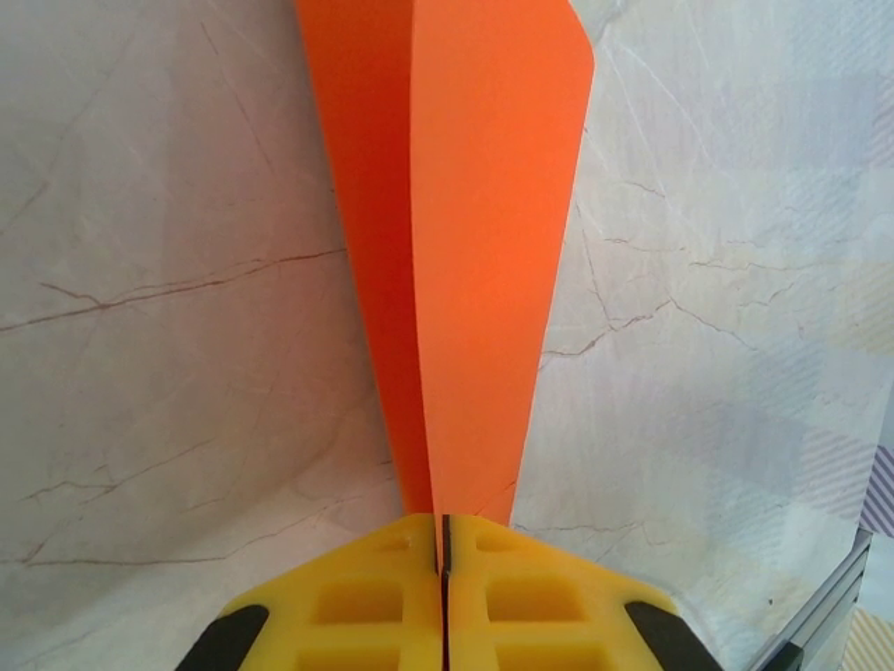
**Question:** How do I get my jaws over to the orange paper at (451, 101)? Need all three directions.
A: right 2 millimetres / up 67 millimetres / forward 48 millimetres
B: right 2 millimetres / down 67 millimetres / forward 48 millimetres
**Answer:** A

